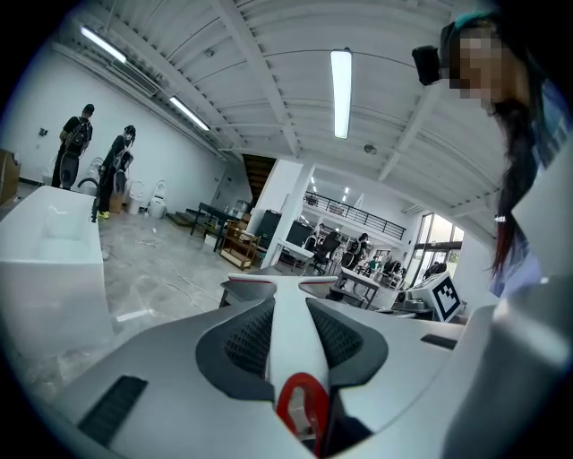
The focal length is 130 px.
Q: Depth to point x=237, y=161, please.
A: Approx. 4.46 metres
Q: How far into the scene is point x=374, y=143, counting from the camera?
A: Approx. 1.66 metres
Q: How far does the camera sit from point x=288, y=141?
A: Approx. 2.42 metres
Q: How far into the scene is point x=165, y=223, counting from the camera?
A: Approx. 2.71 metres
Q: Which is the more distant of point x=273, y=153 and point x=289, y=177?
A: Point x=289, y=177
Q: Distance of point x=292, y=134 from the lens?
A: Approx. 2.37 metres
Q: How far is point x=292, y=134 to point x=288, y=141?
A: Approx. 0.15 metres
